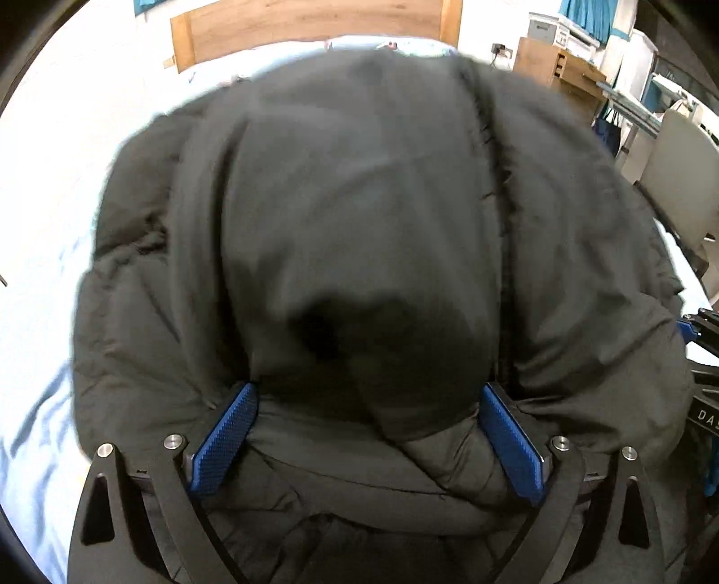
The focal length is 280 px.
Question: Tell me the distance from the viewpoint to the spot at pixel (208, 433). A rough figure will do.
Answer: Roughly 0.07m from the viewpoint.

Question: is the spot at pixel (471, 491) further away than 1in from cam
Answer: yes

